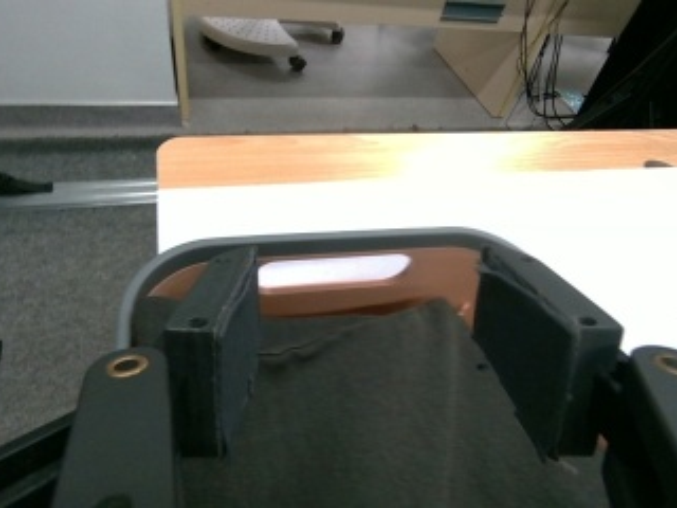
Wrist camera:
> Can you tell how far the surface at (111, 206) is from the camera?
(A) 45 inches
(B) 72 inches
(A) 45 inches
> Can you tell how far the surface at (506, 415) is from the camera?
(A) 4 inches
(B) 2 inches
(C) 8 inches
(C) 8 inches
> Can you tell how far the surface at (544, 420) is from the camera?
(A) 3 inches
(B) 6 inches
(A) 3 inches
